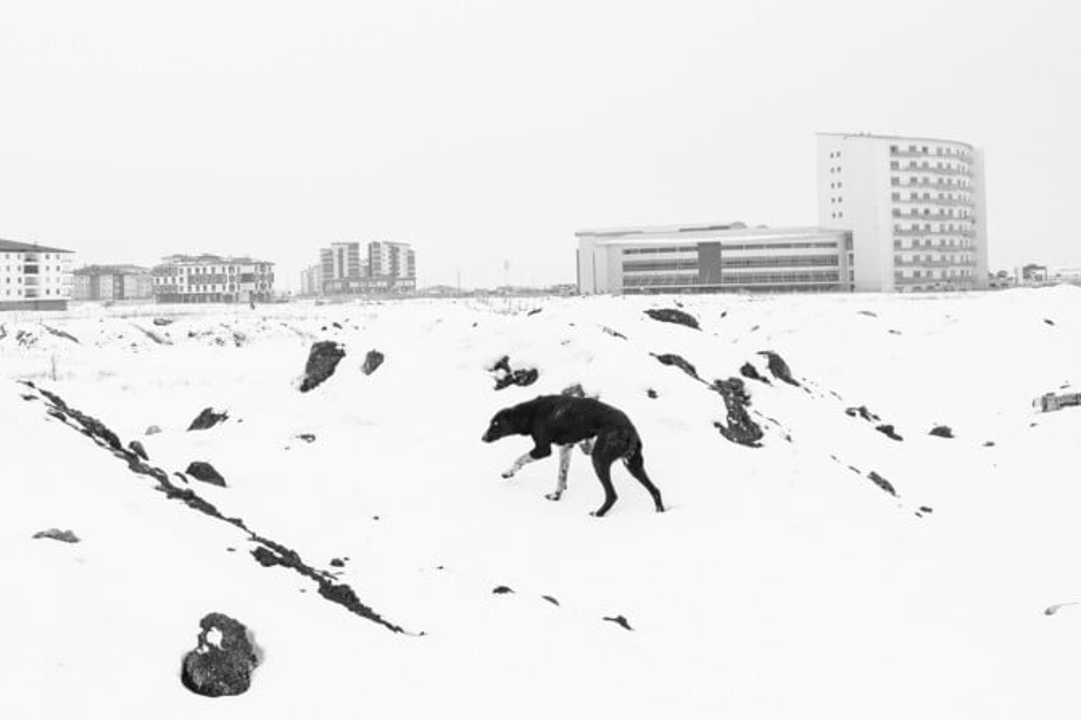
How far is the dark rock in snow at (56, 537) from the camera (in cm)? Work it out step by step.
Endpoints: (32, 534), (80, 541)
Physical size ≈ 33.2 cm
Size in pixels = √((80 - 32)² + (541 - 534)²) = 49 px
Focal length ≈ 900 px
Distance from the camera = focal length × physical size / size in pixels = 900 × 33.2 / 49 = 609.8 cm
